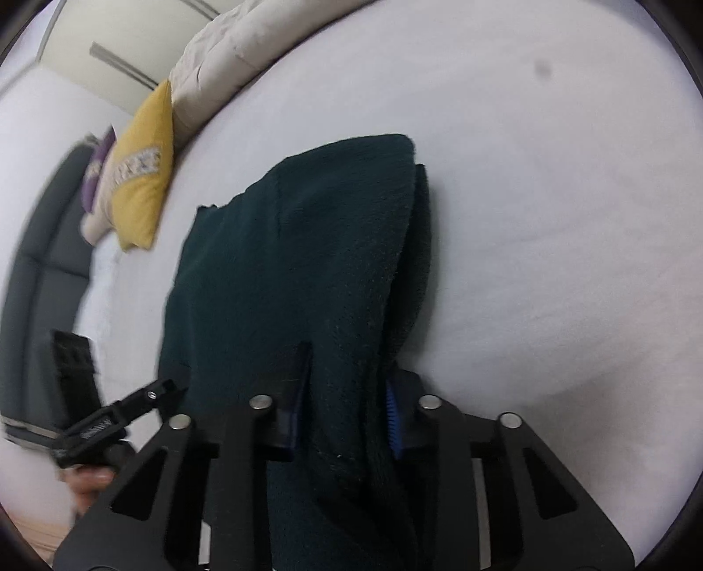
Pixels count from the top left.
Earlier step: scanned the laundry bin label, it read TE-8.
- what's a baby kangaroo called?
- A joey.
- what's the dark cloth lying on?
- The dark cloth is lying on a white sheet.
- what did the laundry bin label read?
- The laundry bin label read TE-8.
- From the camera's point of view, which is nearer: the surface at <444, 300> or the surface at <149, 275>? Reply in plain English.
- That's the surface at <444, 300>.
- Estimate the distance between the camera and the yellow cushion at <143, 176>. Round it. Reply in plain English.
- Somewhere near 45 centimetres.
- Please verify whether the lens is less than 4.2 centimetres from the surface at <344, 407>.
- No
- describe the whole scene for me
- A dark green cloth is bunched up between the black gripper's fingers over a white sheet that looks like a bed. Yellow and purple cushions sit at the far left near a grey padded panel. Another black device with a hand on it is visible at the left edge.
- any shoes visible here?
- No, none visible.
